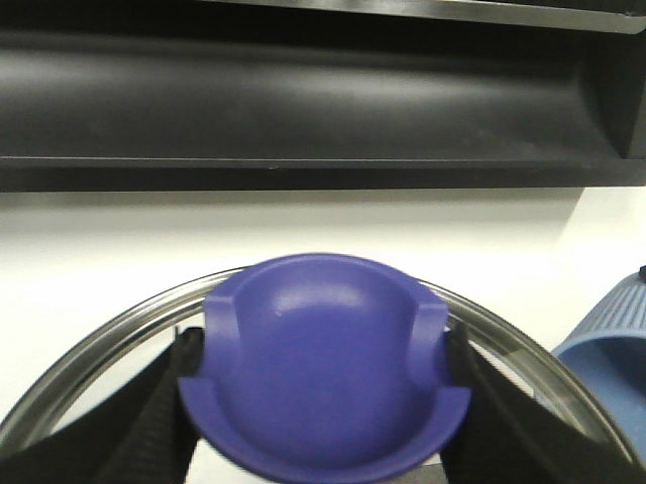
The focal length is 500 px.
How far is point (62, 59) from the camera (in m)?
0.33
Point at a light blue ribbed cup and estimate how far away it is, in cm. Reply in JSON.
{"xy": [611, 332], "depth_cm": 19.5}
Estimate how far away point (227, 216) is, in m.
0.41
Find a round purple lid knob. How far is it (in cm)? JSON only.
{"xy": [319, 385], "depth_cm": 10.9}
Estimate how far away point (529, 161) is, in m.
0.39
